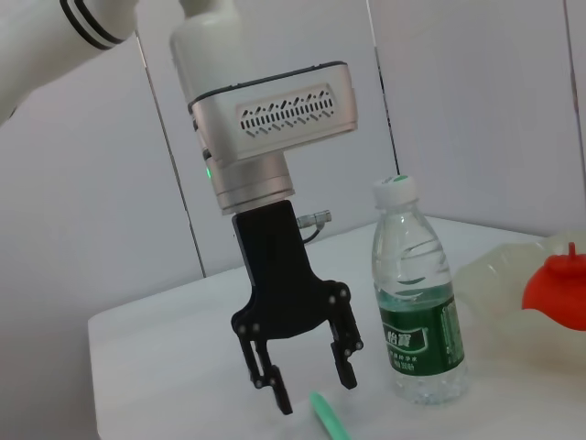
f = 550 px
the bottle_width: 6 centimetres
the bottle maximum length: 18 centimetres
